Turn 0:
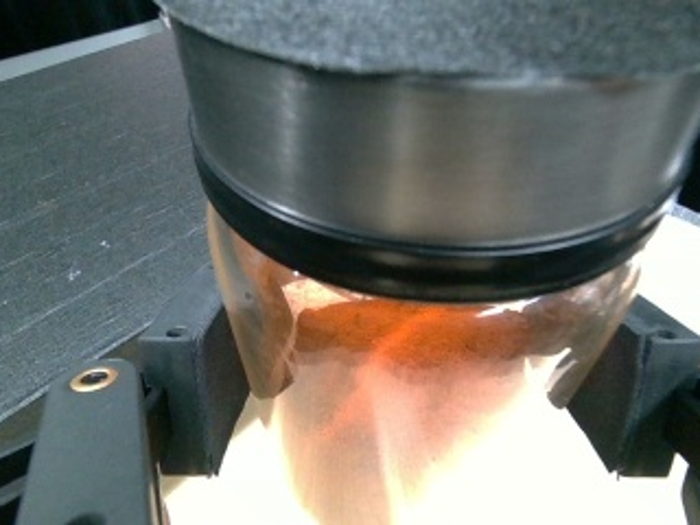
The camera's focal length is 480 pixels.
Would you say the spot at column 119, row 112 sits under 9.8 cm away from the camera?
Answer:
no
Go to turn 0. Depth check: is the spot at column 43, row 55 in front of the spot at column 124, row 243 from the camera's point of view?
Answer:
no
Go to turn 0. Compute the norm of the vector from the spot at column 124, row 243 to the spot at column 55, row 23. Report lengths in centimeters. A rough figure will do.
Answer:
~197 cm
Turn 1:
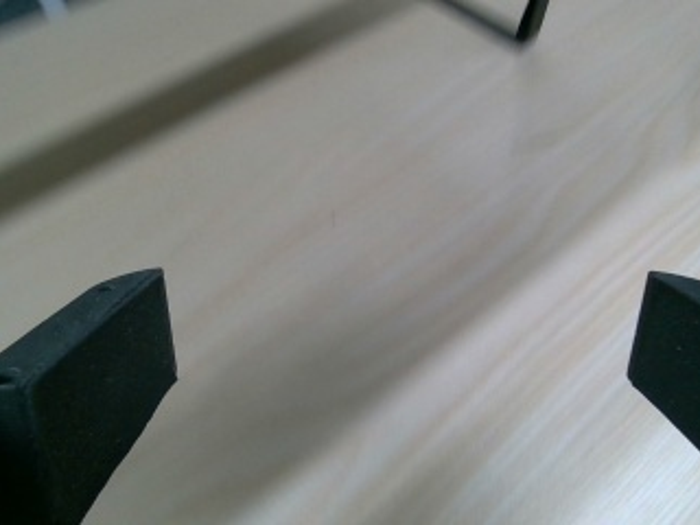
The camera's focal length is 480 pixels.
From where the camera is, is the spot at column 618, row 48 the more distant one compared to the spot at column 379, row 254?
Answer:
yes
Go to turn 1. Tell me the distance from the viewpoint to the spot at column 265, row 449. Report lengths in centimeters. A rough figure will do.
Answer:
The spot at column 265, row 449 sits about 18 cm away.
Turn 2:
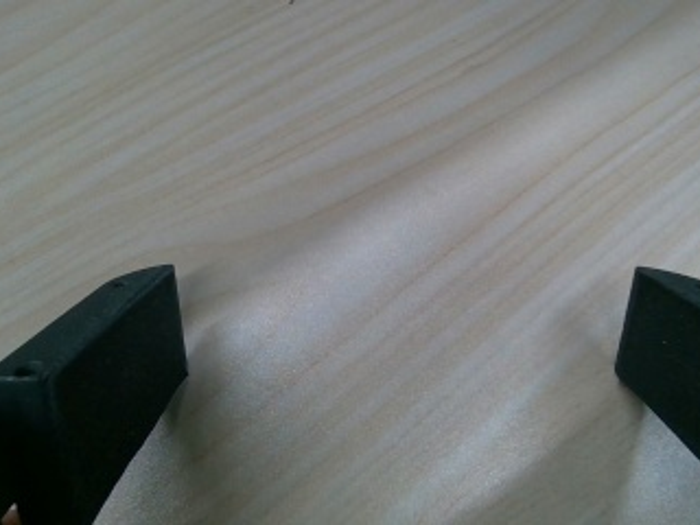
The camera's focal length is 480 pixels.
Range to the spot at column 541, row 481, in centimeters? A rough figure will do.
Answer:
Roughly 11 cm.
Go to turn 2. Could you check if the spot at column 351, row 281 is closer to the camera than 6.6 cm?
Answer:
no
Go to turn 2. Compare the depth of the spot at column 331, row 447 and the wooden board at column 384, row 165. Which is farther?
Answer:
The wooden board at column 384, row 165.
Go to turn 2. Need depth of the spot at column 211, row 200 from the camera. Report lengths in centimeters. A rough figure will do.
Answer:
The depth is 15 cm.
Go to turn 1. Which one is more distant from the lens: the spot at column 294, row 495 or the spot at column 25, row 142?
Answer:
The spot at column 25, row 142 is the more distant one.
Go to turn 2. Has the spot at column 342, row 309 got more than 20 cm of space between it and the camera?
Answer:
no
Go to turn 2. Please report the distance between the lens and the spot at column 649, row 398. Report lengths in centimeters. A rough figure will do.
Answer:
9 cm from the camera.
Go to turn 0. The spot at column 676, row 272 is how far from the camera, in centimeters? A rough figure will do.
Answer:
40 cm, roughly.
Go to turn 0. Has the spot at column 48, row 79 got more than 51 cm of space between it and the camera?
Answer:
no
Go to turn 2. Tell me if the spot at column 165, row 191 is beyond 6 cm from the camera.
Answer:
yes
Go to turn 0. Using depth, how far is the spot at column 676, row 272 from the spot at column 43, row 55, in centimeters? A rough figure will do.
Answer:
The distance is about 200 cm.
